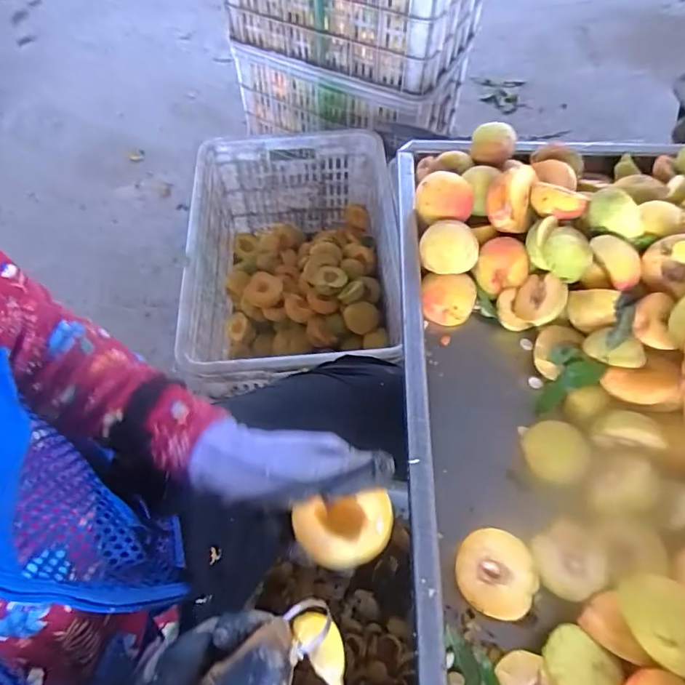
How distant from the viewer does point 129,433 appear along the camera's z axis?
0.373 metres

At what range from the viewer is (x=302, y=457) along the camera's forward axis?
35.1 centimetres

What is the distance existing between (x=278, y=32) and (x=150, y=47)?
766 millimetres

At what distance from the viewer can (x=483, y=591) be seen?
41.8cm

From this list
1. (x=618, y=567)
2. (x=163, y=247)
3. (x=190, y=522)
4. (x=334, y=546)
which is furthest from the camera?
(x=163, y=247)

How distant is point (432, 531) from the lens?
1.380 ft

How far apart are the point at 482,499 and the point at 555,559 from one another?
81 millimetres

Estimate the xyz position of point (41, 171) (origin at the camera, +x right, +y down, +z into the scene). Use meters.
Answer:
(-0.792, -0.451, 1.301)

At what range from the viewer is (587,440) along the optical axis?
19.41 inches

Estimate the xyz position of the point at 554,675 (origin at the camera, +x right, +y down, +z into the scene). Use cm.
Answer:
(16.3, 25.6, 38.0)

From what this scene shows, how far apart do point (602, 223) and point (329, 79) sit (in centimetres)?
80.1

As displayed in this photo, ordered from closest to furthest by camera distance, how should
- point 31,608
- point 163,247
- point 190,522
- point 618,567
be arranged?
point 31,608 < point 618,567 < point 190,522 < point 163,247

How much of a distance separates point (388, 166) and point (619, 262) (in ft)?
1.770

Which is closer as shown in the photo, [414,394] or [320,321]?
[414,394]

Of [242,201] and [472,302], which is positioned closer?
[472,302]

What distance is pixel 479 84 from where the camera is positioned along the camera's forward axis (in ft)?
4.921

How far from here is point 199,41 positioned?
162.3 centimetres

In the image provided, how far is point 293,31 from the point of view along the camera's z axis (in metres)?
1.056

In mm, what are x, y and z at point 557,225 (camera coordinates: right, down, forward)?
(237, -130, 545)

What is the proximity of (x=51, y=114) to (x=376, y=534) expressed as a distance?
155.9 cm

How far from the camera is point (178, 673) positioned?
26.0 cm

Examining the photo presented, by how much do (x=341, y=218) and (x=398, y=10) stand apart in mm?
417
